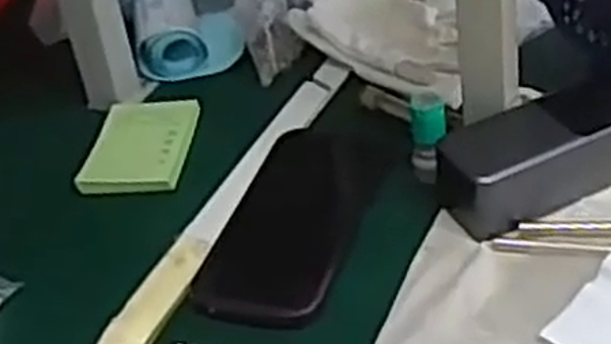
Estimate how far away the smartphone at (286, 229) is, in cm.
64.4
